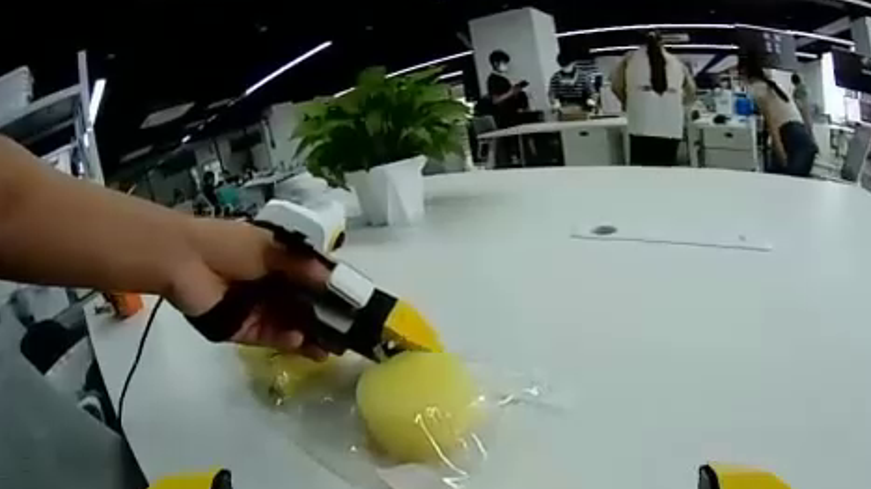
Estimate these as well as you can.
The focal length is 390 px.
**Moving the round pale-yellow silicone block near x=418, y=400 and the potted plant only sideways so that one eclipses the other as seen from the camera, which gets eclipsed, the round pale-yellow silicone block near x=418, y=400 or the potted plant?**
The potted plant

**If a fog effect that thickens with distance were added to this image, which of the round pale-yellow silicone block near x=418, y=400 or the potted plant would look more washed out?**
The potted plant

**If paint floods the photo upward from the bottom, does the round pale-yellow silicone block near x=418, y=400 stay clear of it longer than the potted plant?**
No

